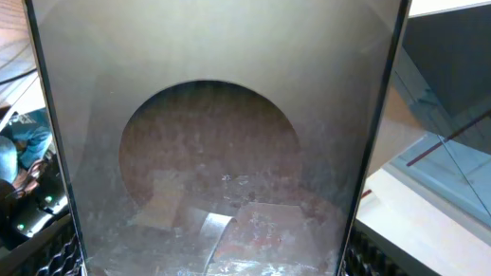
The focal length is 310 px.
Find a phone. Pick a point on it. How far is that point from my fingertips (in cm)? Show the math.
Where the fingertips would meet: at (208, 233), depth ≈ 9.5 cm
Phone: at (216, 53), depth ≈ 7.0 cm
Forward = object depth − fingertip depth = 7.0 − 9.5 = -2.5 cm
Right of the fingertips ≈ 0.2 cm
Down from the fingertips ≈ -5.0 cm
Straight-line distance = √(forward² + right² + down²) = √((-2.5)² + 0.2² + (-5.0)²) = 5.6 cm
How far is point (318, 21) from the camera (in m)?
0.07
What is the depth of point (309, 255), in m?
0.09
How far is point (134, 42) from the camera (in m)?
0.07
